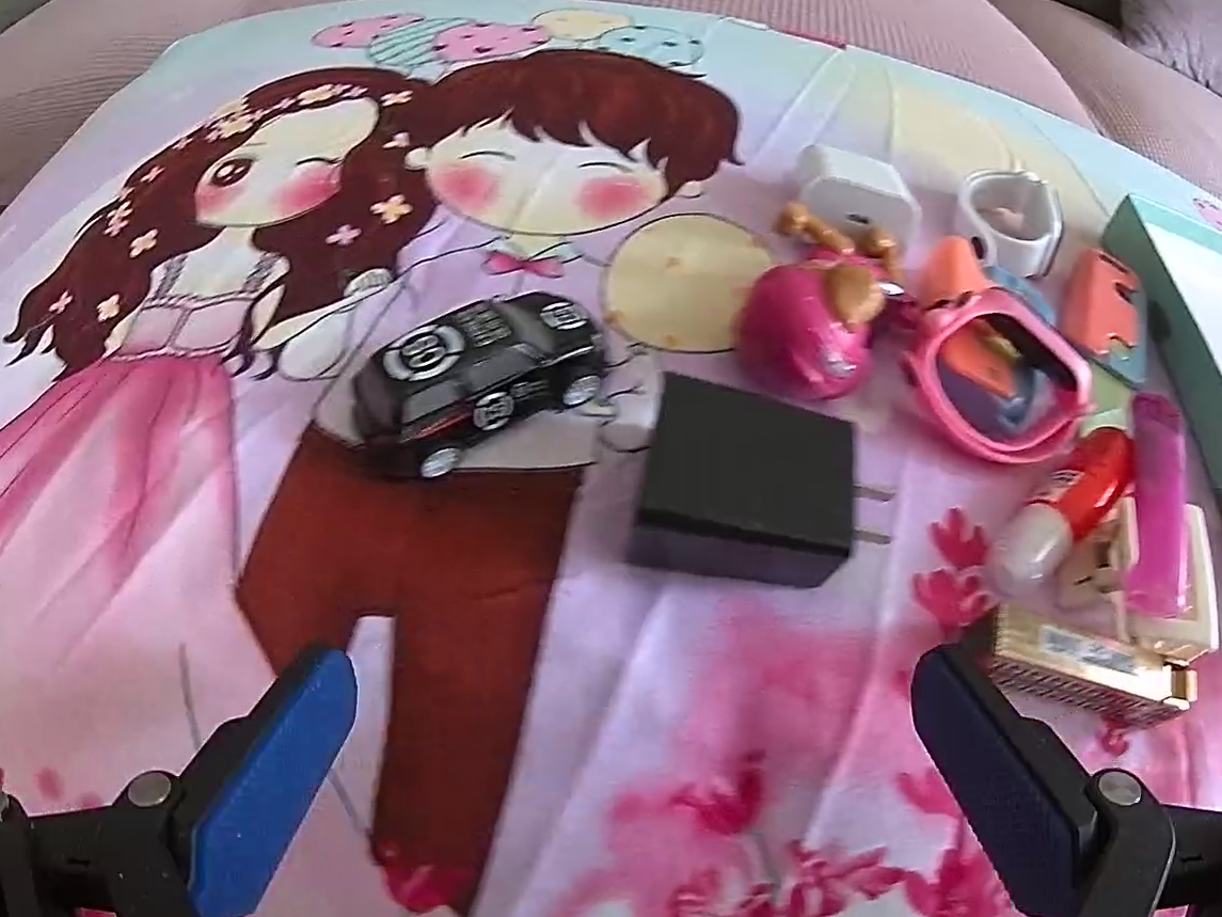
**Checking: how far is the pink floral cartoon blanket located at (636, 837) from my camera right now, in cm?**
12.8 centimeters

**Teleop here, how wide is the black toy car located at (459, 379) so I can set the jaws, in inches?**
1.3 inches

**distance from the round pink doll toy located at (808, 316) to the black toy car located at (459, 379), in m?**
0.092 meters

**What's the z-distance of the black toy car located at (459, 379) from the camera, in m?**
0.157 meters

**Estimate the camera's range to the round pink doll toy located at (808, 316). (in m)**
0.167 meters

